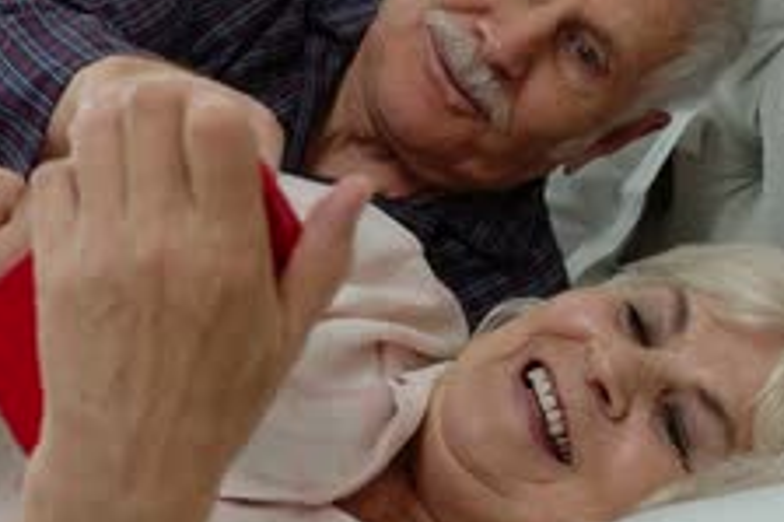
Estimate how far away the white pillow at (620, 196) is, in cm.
176.6
